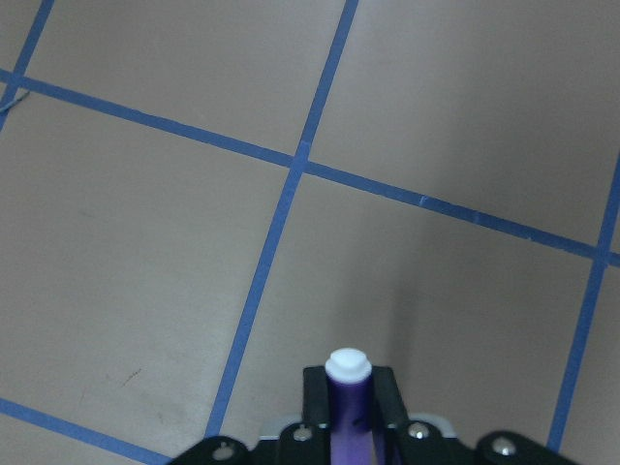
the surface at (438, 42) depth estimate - 14.1in
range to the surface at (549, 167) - 13.6in
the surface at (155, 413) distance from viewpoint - 13.0in
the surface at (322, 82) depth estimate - 14.0in
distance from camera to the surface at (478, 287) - 13.3in
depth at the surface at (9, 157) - 13.9in
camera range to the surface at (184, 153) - 13.8in
